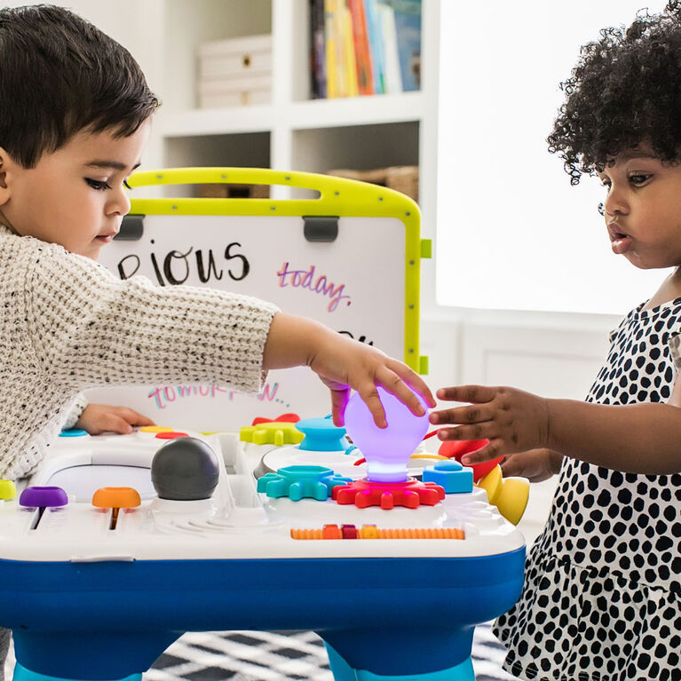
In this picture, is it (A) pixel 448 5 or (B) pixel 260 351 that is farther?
(A) pixel 448 5

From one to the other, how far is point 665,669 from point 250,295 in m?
0.65

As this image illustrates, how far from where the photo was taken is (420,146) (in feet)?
6.92

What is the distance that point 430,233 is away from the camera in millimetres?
2096

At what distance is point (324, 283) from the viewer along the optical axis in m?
1.15

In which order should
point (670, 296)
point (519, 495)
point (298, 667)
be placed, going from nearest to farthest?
1. point (519, 495)
2. point (670, 296)
3. point (298, 667)

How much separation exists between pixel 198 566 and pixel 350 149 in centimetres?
199

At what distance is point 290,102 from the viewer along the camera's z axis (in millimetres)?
2252

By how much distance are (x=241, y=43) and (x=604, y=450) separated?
196cm

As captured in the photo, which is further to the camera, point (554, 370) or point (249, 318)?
point (554, 370)

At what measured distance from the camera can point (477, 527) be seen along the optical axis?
0.58m

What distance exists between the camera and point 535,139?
6.91ft

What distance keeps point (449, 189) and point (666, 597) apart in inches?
59.5

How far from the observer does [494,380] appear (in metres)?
2.05

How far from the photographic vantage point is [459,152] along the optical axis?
216 centimetres

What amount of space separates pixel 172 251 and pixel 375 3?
125 cm

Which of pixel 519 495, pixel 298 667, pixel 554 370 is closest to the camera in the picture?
pixel 519 495

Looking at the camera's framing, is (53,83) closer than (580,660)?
Yes

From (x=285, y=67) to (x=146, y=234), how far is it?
123 centimetres

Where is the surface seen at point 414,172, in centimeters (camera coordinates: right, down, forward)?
(18, -40, 213)

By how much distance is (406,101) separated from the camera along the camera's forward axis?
2.10m

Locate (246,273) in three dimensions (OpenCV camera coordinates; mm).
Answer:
(-121, -85, 1150)

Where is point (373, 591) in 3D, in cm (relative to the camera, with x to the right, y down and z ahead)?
(2, 15, 54)
